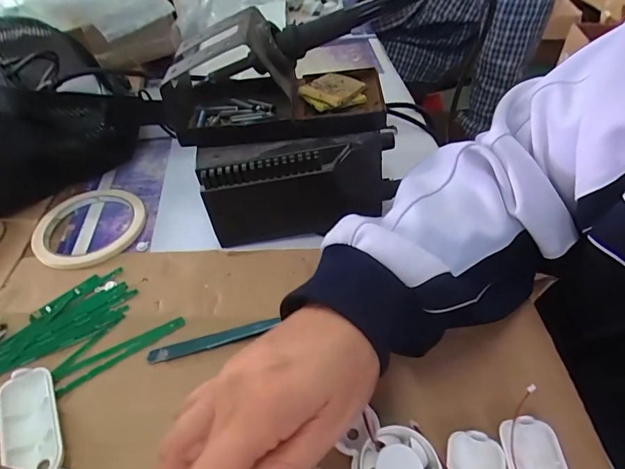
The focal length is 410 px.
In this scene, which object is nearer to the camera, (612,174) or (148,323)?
(612,174)

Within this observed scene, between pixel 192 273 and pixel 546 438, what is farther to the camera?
pixel 192 273

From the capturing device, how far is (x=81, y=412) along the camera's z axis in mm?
260

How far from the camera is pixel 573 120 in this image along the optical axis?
0.881 ft

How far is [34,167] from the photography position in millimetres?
385

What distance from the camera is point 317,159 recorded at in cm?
30.4

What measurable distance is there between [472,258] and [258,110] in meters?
0.199

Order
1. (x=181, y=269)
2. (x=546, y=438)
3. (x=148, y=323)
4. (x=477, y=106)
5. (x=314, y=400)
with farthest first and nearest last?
(x=477, y=106)
(x=181, y=269)
(x=148, y=323)
(x=546, y=438)
(x=314, y=400)

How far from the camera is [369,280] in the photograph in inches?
9.16

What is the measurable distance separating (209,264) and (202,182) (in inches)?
2.75

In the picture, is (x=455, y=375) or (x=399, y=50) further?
(x=399, y=50)

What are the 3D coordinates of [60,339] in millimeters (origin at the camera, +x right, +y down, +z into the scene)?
(-179, 74, 294)

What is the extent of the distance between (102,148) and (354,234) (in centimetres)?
30.5

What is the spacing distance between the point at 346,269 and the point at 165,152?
0.306 meters

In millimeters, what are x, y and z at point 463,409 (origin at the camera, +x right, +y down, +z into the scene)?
(93, 108, 256)

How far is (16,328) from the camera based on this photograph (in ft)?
0.999

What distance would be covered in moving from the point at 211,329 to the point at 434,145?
0.312 metres

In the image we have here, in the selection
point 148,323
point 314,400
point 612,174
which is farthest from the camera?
point 148,323

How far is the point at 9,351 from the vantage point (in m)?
0.288

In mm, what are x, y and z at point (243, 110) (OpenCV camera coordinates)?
(-56, -101, 335)

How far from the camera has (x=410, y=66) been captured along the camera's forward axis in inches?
36.52

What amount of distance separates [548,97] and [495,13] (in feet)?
1.913

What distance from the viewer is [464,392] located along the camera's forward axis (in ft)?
0.865
